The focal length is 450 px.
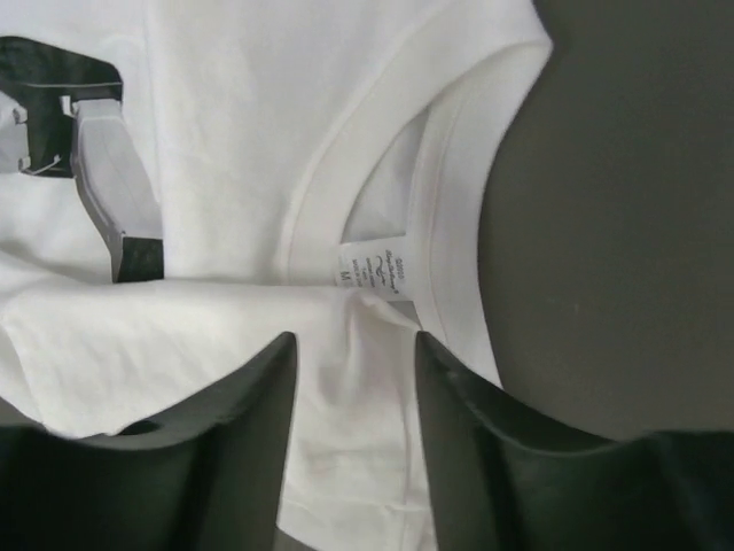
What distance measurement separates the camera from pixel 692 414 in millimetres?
175

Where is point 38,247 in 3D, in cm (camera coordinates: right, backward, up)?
(-17.3, -23.4, 1.7)

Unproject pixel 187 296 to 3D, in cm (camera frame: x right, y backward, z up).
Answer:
(-8.1, -20.2, -0.8)

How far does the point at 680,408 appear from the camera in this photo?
17.5 centimetres

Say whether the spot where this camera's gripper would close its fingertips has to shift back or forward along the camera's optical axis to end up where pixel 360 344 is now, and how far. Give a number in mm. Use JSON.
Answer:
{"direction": "forward", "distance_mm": 40}

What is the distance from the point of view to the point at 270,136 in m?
0.190

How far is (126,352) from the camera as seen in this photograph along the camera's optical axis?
0.685 ft

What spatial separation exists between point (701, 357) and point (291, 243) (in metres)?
0.170

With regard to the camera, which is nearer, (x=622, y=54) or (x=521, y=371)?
(x=622, y=54)

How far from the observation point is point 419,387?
139mm

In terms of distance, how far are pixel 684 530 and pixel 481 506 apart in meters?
0.042

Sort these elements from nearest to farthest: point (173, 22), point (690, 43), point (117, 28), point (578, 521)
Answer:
point (578, 521)
point (690, 43)
point (173, 22)
point (117, 28)

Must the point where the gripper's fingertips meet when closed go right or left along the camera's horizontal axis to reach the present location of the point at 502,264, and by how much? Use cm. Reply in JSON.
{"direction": "right", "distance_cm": 5.8}

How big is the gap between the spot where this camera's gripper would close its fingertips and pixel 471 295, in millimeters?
60

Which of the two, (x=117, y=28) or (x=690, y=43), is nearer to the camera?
(x=690, y=43)

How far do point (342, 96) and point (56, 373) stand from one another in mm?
190

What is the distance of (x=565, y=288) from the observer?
6.95 inches

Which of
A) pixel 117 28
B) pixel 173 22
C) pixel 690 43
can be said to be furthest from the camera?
pixel 117 28

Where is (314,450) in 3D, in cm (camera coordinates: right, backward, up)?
(-2.2, -19.3, -7.4)

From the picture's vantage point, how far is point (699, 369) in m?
0.171

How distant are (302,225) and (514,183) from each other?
89 millimetres

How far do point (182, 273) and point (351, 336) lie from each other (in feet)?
0.284

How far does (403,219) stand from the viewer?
7.30 inches

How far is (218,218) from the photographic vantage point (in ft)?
0.666

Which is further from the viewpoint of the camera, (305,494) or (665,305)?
(305,494)

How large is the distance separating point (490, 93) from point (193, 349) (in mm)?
165

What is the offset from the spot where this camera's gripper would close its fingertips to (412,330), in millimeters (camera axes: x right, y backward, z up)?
(23, -44, -2)
